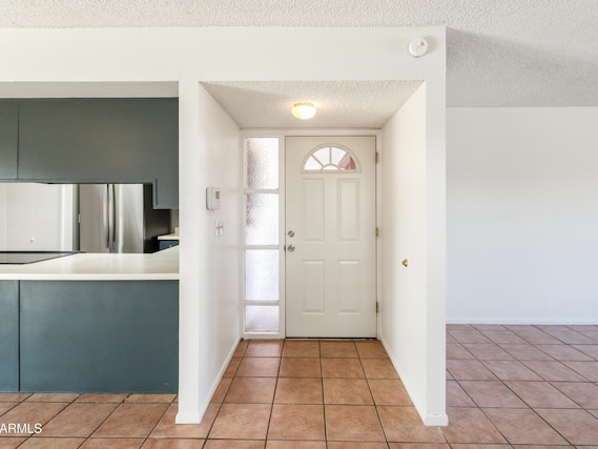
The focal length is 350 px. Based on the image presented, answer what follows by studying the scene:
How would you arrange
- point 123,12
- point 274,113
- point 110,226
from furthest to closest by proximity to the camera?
point 110,226, point 274,113, point 123,12

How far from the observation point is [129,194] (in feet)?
11.5

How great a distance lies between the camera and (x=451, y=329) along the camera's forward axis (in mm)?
3614

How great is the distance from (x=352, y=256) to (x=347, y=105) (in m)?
1.47

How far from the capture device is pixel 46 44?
6.87ft

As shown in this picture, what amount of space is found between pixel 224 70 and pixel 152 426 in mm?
2127

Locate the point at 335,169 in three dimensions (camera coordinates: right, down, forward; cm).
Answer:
(36, -54, 342)

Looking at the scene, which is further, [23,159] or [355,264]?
[355,264]

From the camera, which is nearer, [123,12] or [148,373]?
[123,12]

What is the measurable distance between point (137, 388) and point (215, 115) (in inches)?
76.5

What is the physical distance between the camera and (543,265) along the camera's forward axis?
369 centimetres

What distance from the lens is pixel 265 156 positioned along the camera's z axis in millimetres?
3467

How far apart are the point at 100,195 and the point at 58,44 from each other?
4.94ft

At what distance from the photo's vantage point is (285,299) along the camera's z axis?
136 inches

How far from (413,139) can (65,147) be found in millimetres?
2339

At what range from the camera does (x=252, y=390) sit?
246 centimetres

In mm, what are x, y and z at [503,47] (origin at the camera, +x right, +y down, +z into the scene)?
(1343, -1157, 2278)

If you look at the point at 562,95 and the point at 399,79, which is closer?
the point at 399,79

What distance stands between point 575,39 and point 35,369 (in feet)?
13.5

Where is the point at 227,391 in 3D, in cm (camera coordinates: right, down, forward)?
(-50, 116, 244)

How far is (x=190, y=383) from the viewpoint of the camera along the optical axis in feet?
6.87

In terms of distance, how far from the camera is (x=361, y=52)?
2.09 m

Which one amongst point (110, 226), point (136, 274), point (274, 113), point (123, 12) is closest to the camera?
point (123, 12)
